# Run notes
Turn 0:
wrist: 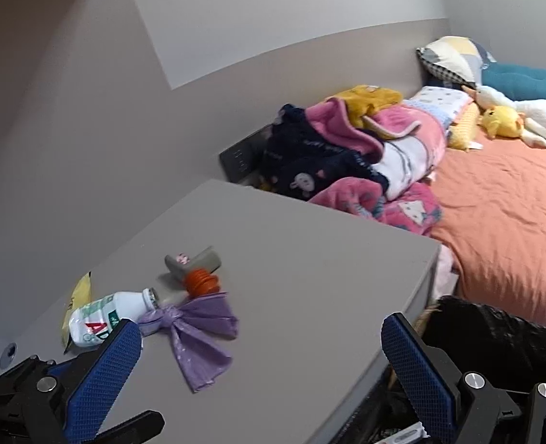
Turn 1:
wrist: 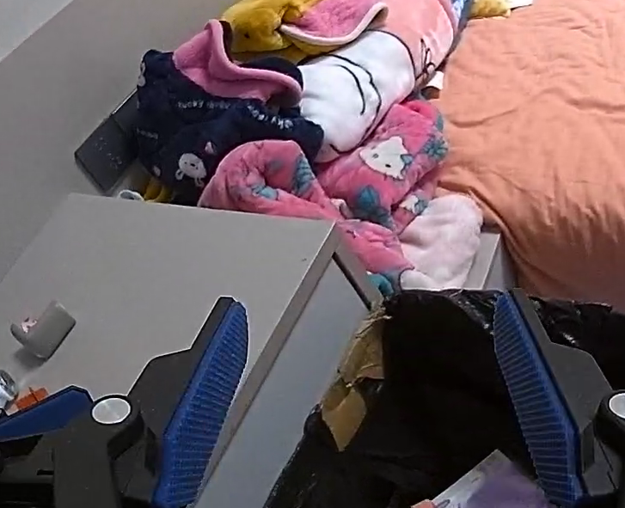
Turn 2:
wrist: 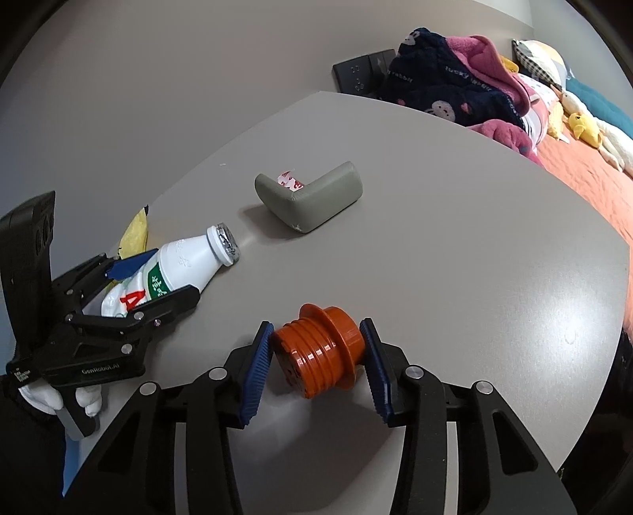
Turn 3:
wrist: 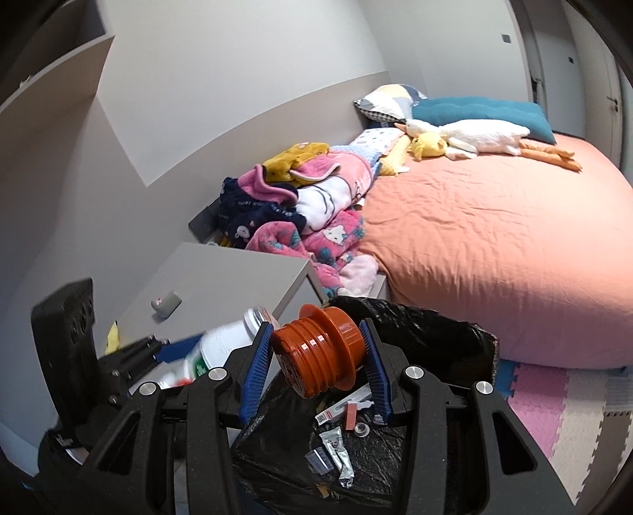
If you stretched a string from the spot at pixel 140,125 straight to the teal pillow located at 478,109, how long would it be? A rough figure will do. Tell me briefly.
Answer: It's about 179 centimetres.
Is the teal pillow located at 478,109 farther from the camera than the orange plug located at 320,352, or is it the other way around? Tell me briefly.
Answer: The teal pillow lies farther out.
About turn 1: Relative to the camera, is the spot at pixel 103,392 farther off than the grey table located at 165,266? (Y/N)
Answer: N
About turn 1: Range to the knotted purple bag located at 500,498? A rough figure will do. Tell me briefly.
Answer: I'd say 47 centimetres.
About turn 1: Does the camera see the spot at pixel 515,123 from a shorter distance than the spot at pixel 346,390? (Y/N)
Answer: N
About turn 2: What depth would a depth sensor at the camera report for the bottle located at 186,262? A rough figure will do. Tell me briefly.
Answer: Approximately 15 centimetres.
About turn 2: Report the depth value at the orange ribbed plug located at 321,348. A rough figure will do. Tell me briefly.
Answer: Close to 10 centimetres.
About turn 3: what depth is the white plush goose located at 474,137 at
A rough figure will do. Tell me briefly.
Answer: 97 centimetres, roughly.
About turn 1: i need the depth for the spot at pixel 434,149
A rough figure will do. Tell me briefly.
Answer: The camera is 77 centimetres from the spot at pixel 434,149.
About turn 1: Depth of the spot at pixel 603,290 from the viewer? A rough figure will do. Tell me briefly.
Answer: It's about 71 centimetres away.
